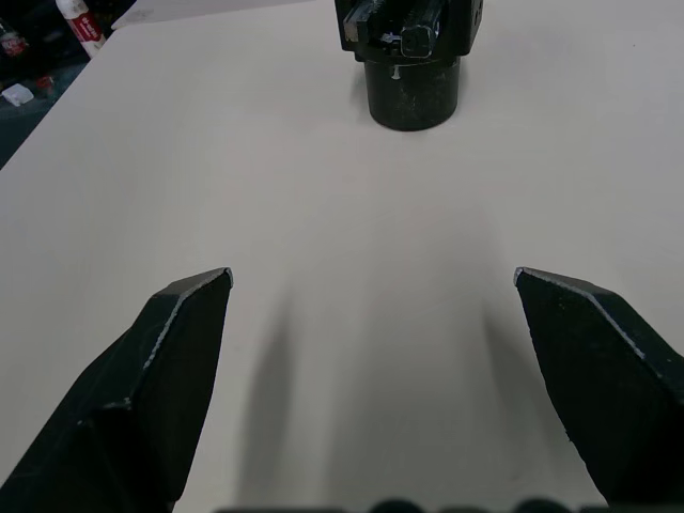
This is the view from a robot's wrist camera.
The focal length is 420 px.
Question: Estimate the true distance between the spot at <312, 277> and the spot at <266, 497>. Give it in centimeters.
Answer: 7.7

Question: From this vantage point, how far off is the spot at <482, 418>? Give it in centimeters.
Answer: 12.1

Question: Is it the case that the spot at <535, 346> lies farther from the camera than the spot at <266, 497>? (yes/no)
Answer: no

